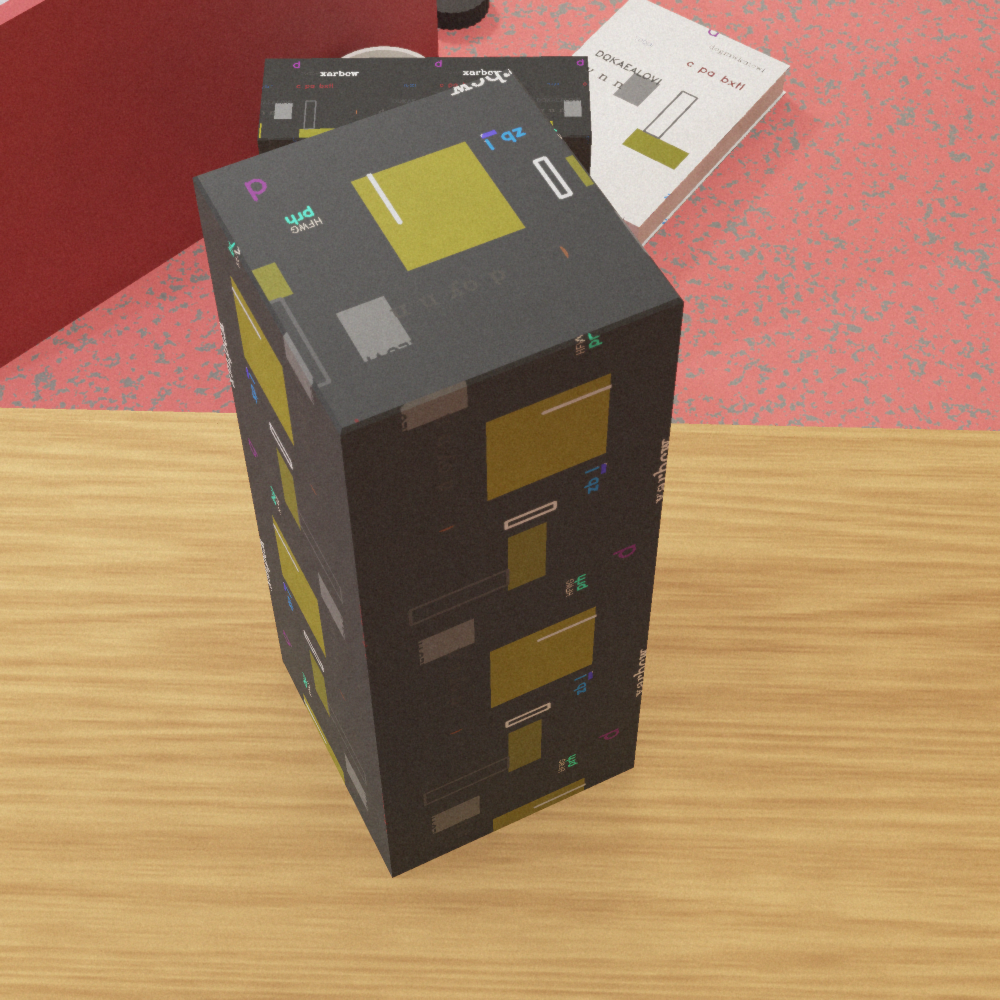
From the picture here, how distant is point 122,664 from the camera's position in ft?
1.725

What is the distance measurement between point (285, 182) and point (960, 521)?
0.258 metres

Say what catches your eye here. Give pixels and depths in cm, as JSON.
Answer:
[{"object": "book", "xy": [668, 108], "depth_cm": 120.8}]

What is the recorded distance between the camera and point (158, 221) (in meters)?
1.137

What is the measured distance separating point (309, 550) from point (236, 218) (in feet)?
0.264

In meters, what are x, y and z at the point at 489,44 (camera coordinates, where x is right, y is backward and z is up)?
(-0.007, -1.279, 0.304)

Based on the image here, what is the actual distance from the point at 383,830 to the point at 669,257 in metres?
0.743

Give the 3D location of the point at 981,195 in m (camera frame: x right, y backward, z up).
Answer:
(0.300, -1.194, 0.190)

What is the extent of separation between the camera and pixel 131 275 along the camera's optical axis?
1.150 m

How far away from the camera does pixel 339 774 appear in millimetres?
506

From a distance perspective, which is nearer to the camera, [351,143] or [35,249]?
[351,143]

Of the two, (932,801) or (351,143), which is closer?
(351,143)

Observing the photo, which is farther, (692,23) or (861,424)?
(692,23)

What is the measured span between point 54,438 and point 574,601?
0.214 metres

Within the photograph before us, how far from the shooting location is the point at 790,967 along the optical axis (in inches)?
18.65

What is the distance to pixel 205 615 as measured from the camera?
1.755ft

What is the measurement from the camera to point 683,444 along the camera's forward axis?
22.42 inches

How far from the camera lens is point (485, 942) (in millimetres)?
478
